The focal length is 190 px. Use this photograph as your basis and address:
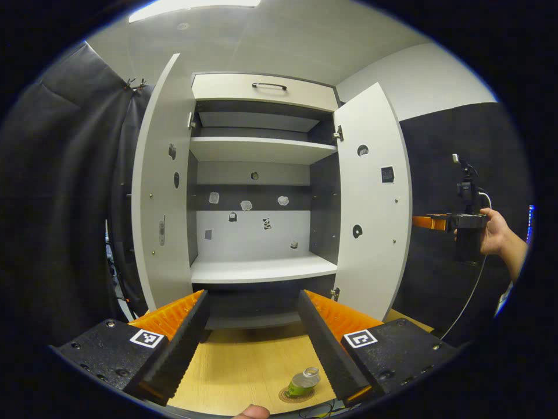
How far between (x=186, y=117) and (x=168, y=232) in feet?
1.085

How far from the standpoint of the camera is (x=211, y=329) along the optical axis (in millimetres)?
433

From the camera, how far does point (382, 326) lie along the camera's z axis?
0.069 m

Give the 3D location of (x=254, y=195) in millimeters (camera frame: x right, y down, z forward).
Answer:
(-98, -64, 755)

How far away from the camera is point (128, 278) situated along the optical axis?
0.567 m

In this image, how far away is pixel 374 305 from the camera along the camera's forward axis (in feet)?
1.162

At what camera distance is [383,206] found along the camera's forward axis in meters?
0.384

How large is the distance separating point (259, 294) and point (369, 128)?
77.1 cm

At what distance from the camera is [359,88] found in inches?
58.00

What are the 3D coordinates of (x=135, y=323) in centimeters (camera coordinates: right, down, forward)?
(-8.0, 7.6, 6.3)

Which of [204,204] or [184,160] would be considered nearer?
[184,160]

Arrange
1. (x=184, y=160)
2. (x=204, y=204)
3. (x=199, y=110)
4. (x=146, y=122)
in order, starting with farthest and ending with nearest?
(x=204, y=204) > (x=199, y=110) > (x=184, y=160) > (x=146, y=122)

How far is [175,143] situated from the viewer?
0.330m

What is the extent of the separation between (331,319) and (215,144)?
22.09 inches

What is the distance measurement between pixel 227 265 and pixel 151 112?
0.543 m

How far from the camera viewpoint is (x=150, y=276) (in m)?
0.204

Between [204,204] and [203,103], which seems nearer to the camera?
[203,103]

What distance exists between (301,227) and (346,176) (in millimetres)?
361

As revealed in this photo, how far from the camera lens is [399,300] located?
0.877 metres

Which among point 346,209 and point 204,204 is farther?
point 204,204

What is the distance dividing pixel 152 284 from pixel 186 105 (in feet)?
1.496

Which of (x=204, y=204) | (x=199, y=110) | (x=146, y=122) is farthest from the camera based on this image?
(x=204, y=204)

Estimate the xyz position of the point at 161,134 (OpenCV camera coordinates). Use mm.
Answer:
(-194, -148, 247)
